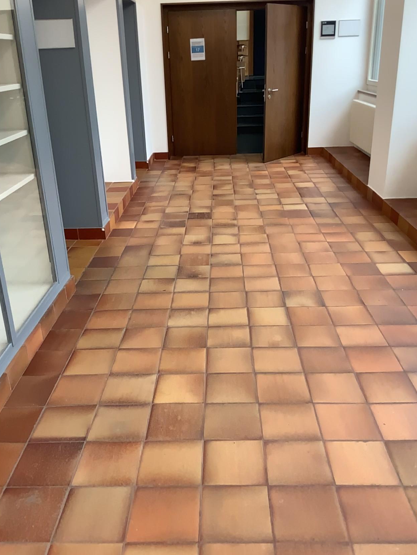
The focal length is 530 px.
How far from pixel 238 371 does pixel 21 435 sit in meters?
1.08

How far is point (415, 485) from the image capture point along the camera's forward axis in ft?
6.45

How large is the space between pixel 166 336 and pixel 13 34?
188 centimetres

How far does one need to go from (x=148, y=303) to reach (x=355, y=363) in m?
1.40

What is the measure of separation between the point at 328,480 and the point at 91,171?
11.3 feet

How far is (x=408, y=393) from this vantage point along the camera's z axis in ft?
8.19

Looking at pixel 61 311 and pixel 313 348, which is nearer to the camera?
pixel 313 348

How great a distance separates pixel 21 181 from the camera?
3144mm

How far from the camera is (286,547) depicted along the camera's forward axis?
173 centimetres

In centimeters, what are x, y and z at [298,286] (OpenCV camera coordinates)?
(62, 6, 369)

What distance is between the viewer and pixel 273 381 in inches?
103

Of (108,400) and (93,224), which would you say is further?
(93,224)

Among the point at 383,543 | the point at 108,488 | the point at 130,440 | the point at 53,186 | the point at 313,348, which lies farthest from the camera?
the point at 53,186

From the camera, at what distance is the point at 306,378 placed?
2640 millimetres

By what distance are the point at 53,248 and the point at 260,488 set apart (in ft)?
7.11

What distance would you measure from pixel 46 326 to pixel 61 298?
34 cm

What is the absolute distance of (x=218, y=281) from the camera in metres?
3.81

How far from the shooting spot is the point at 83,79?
14.4 feet

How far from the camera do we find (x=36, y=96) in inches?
122

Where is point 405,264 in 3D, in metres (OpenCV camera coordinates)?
(1.49, -0.10, 4.01)

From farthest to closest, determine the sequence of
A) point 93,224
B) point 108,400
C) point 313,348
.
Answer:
point 93,224 > point 313,348 > point 108,400

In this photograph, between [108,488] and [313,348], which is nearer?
[108,488]

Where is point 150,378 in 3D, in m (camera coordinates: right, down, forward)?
(-0.29, 0.51, 2.68)
